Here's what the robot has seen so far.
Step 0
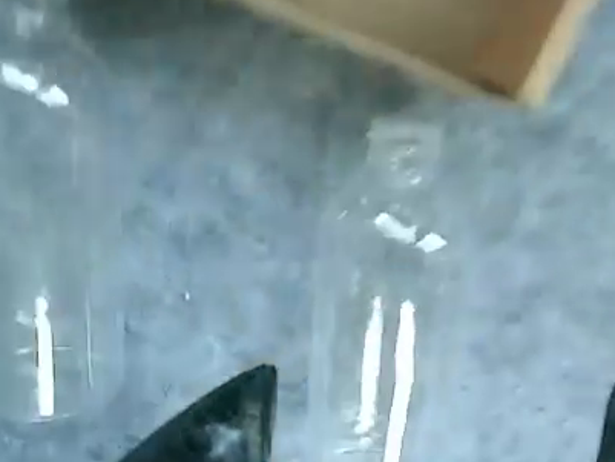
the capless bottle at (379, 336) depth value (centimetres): 21
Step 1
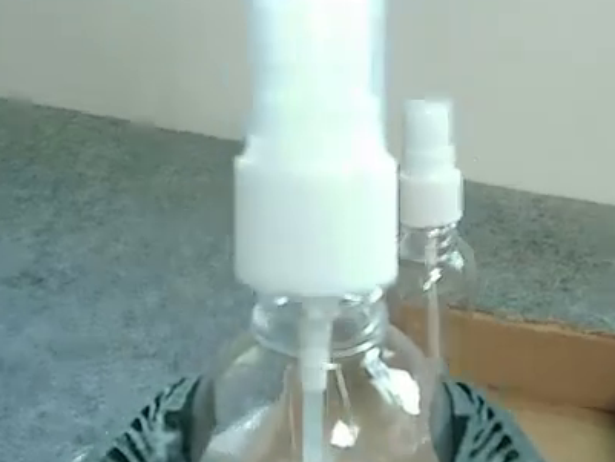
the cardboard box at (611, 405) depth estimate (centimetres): 30
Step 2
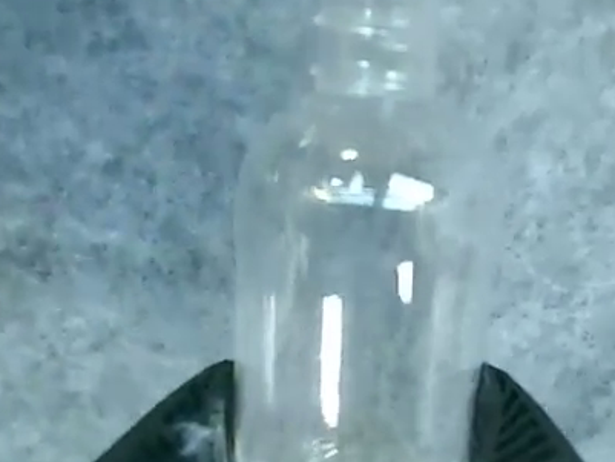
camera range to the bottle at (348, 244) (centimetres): 12
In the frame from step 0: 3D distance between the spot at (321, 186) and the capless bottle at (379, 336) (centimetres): 5
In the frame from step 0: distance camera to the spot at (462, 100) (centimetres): 19
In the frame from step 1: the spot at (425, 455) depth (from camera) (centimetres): 10
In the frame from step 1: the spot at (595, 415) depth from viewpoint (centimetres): 30
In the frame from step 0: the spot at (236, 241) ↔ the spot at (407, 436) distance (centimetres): 8
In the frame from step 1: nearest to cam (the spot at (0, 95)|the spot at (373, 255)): spot at (373, 255)
